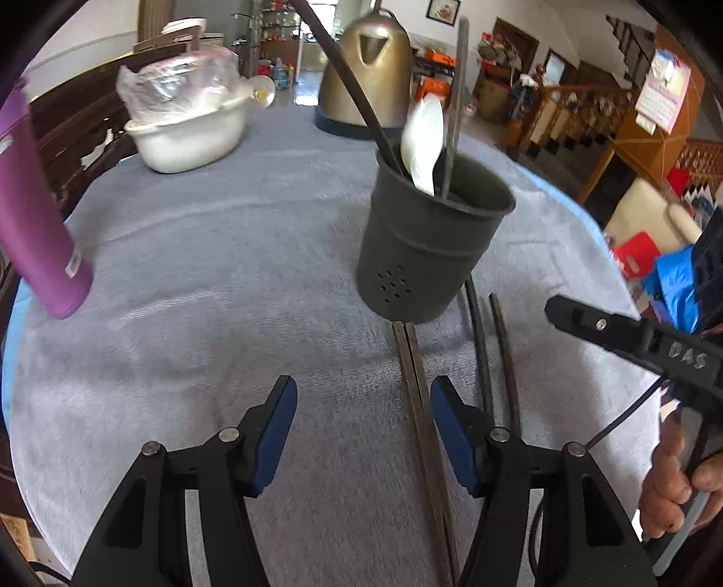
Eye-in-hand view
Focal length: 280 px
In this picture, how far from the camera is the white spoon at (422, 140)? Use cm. Around 13.2 cm.
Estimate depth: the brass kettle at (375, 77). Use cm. Depth: 29.1 cm.
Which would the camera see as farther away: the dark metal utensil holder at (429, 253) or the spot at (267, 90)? The spot at (267, 90) is further away.
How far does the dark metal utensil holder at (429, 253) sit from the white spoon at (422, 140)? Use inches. They're about 2.6 in apart.
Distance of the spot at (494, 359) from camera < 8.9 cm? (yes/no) No
